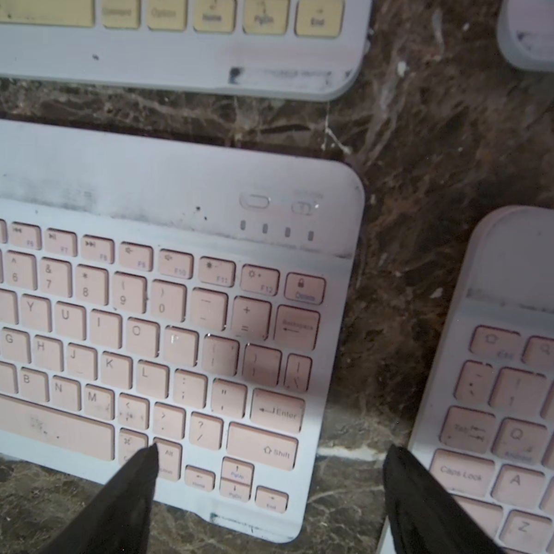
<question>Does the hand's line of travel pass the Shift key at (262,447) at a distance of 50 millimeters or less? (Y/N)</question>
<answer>Y</answer>
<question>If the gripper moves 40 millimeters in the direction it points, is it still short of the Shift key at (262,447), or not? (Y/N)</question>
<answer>N</answer>
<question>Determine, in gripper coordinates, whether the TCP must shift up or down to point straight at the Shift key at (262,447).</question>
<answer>down</answer>
